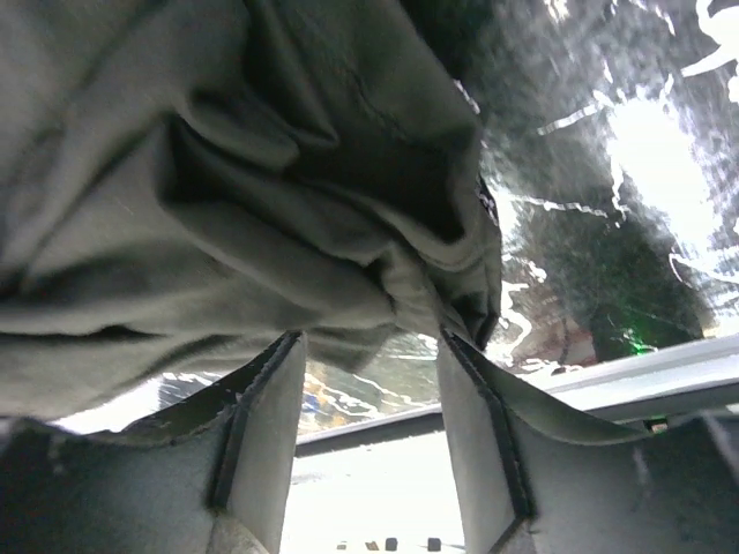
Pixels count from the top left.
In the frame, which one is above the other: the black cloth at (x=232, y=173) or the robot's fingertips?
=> the black cloth at (x=232, y=173)
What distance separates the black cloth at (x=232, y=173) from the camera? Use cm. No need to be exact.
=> 9
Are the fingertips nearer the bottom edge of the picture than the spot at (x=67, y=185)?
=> yes
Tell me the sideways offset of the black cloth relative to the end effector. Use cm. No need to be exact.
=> 3 to the left
